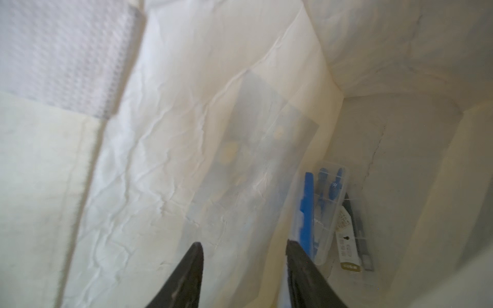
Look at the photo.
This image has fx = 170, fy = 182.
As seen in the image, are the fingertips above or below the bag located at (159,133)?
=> below
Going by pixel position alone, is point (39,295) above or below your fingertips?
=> below
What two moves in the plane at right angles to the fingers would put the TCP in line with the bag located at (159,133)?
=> left by 3.8 cm and up by 6.1 cm
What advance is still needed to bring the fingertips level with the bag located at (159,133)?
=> about 1.0 cm
